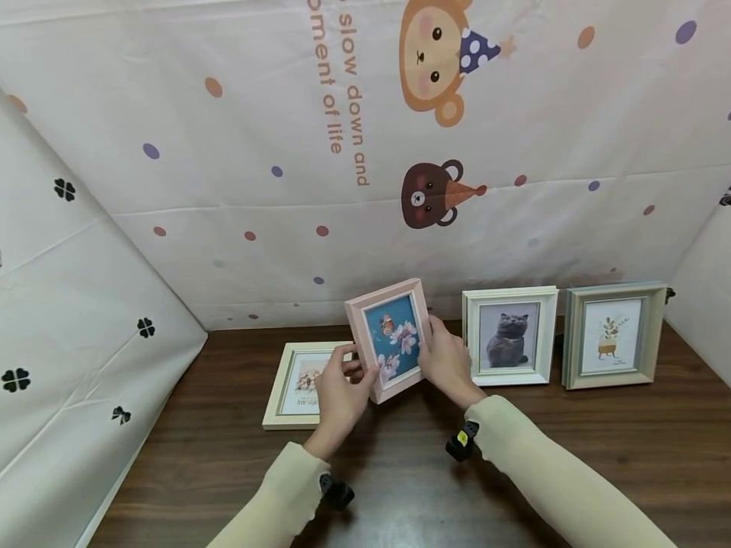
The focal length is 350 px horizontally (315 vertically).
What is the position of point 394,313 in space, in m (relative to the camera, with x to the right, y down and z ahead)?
(0.049, 0.074, 0.590)

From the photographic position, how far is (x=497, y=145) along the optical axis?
1.522 feet

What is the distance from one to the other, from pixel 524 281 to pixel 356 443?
0.439 meters

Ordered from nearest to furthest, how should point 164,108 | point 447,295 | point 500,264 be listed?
1. point 164,108
2. point 500,264
3. point 447,295

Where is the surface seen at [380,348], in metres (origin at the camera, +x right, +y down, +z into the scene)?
(0.025, 0.136, 0.579)

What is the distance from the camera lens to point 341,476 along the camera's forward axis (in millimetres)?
535

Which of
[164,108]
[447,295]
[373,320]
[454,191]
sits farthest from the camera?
[447,295]

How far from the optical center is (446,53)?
1.248 ft

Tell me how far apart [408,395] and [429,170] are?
420 millimetres

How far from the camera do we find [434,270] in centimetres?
63.5

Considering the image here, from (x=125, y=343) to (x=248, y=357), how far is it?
232 millimetres

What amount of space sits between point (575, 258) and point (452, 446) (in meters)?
0.420

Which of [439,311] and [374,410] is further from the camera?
[439,311]

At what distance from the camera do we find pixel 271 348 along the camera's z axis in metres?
0.775

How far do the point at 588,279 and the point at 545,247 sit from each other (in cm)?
14.9

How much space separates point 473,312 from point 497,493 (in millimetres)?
284

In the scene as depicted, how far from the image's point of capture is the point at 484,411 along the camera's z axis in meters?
0.447

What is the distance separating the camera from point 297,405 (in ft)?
2.069

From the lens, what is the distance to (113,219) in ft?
1.813

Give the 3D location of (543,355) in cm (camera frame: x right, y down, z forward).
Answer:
(30.8, 15.7, 60.4)

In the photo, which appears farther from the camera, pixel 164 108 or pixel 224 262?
pixel 224 262

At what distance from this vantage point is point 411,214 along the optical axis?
536mm

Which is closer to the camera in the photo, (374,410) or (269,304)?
(374,410)
